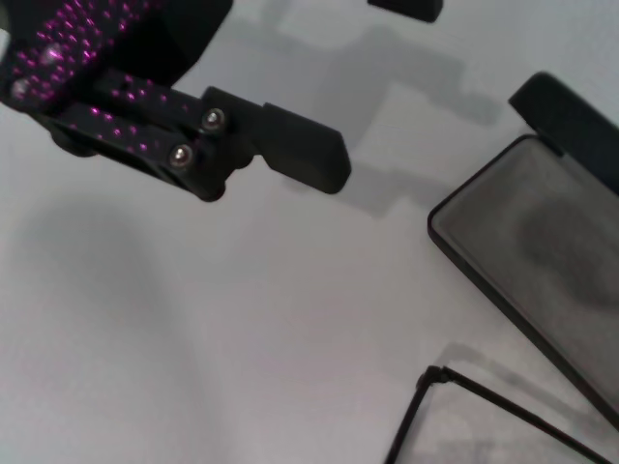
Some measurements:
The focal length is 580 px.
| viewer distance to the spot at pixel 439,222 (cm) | 26 |
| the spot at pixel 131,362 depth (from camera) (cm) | 26 |
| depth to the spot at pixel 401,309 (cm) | 26 |
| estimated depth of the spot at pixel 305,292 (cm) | 26 |
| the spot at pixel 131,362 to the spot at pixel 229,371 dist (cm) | 5 |
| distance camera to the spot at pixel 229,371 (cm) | 26 |
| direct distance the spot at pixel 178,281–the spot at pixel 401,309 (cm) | 10 |
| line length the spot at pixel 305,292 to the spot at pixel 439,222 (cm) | 7 |
